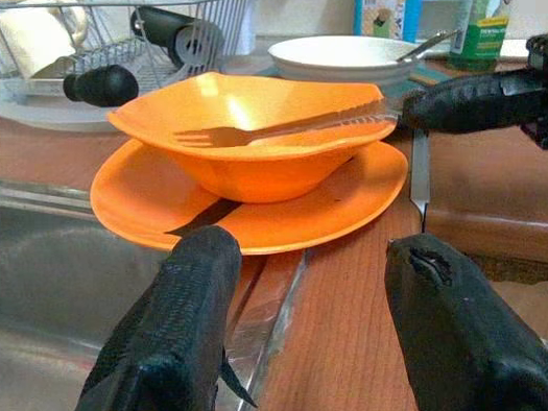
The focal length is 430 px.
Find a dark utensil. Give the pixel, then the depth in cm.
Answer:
[207, 216], 26.9 cm

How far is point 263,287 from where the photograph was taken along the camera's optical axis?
0.23 m

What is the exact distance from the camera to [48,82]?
0.47 m

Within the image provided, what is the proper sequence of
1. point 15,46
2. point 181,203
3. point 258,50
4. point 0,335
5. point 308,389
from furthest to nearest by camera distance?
point 258,50 > point 15,46 > point 0,335 > point 181,203 > point 308,389

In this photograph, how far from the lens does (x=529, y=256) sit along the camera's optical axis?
12.04 inches

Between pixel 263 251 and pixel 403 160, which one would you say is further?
pixel 403 160

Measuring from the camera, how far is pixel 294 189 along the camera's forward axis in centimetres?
27.1

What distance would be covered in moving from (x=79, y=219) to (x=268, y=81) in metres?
0.19

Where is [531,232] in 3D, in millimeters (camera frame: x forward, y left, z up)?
(295, -182, -19)

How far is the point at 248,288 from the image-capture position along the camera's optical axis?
8.87 inches

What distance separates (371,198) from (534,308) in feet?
0.61

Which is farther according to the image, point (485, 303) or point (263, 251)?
point (263, 251)

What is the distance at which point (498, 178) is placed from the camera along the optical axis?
343mm

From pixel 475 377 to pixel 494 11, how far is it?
0.69 metres

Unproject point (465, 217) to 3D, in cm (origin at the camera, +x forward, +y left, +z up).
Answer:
(30.3, -13.8, -0.9)

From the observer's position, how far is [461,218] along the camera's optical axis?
0.30 metres

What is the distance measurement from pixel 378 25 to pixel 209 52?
26.1 cm

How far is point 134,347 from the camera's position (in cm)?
6.0
